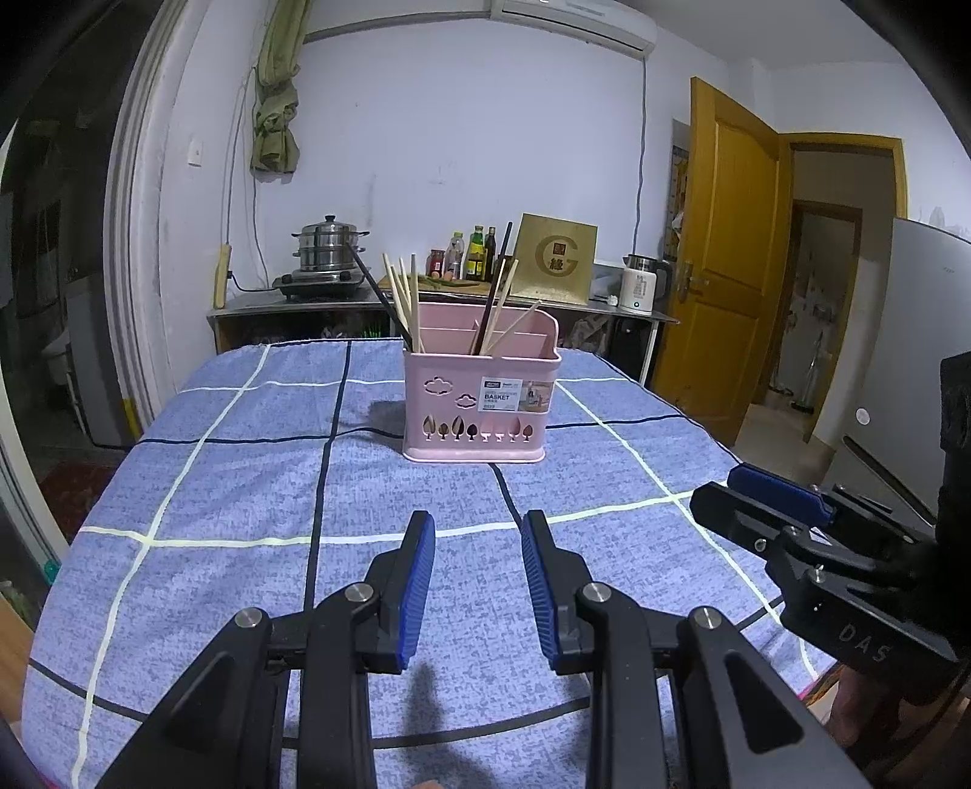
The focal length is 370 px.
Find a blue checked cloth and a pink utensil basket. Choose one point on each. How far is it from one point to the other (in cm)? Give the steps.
Blue checked cloth: at (278, 442), depth: about 36.1 cm
Pink utensil basket: at (470, 409), depth: about 35.0 cm
Difference across the image: about 21.2 cm
Depth difference = 36.1 - 35.0 = 1.1 cm
Total distance = sqrt(difference across the image^2 + depth difference^2) = sqrt(21.2^2 + 1.1^2) = 21.2 cm
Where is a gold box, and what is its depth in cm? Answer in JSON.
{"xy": [554, 250], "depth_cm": 119.9}
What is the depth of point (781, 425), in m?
2.404
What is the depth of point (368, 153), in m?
1.287
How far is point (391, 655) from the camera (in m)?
0.064
